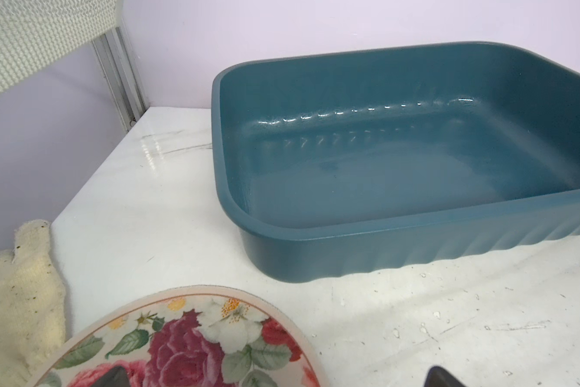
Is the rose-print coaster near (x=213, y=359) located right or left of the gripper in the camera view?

left

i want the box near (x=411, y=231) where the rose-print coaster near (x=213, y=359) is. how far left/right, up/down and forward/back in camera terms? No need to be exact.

left 5 in / down 3 in / forward 0 in

